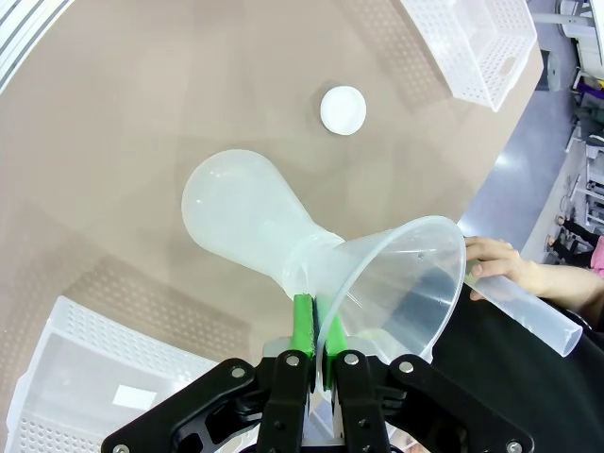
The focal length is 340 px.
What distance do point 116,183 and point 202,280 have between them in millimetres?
135

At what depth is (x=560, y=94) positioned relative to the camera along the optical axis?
98.49 inches

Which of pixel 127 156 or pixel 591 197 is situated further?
pixel 591 197

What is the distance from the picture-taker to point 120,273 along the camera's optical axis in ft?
0.97

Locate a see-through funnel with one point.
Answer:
[397, 284]

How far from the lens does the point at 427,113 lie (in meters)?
0.43

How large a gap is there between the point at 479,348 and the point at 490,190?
2151 mm

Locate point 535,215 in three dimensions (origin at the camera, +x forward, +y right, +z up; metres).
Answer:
(2.947, 2.363, 0.151)

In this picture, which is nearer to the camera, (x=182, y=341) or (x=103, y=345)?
(x=103, y=345)

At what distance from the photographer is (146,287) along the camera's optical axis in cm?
31.6

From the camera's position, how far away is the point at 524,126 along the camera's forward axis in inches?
88.42

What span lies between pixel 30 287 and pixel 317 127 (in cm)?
33.7

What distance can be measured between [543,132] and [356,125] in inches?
121.95

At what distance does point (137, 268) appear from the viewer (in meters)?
0.30

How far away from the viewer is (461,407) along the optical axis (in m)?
0.08

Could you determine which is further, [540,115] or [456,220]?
[540,115]

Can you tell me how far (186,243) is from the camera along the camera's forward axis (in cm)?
32.4

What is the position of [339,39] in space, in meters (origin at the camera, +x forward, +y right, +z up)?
(0.330, 0.038, 0.207)
